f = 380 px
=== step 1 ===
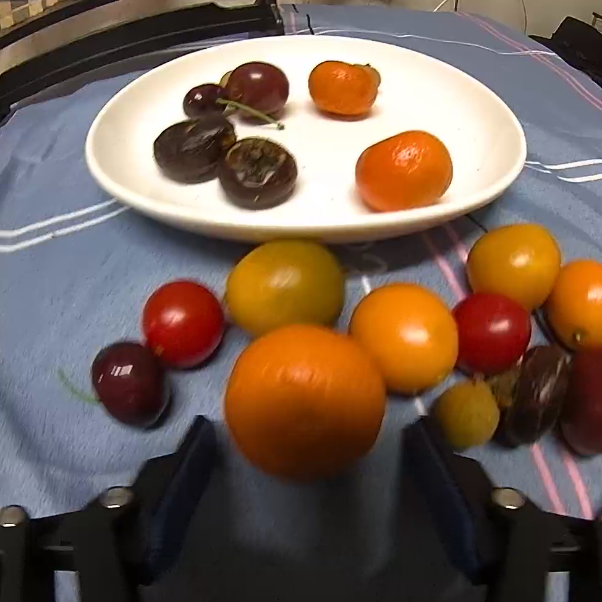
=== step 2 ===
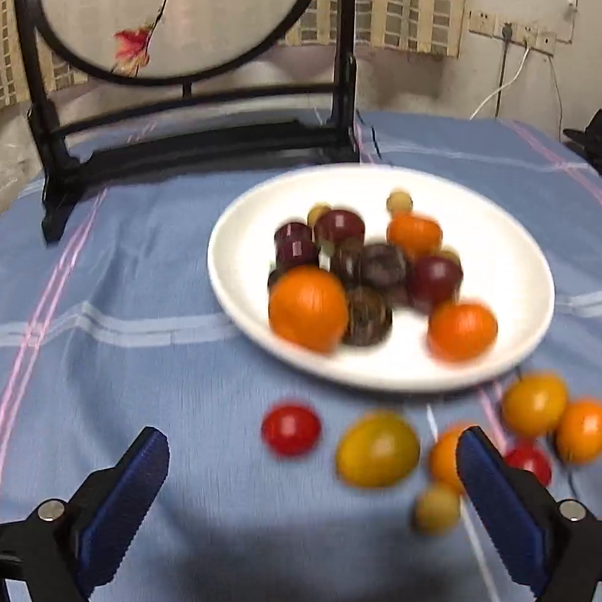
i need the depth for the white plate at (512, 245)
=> about 27.9 cm
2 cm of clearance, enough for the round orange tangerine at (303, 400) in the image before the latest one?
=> no
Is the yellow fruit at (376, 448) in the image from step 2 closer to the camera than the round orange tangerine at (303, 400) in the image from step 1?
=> no
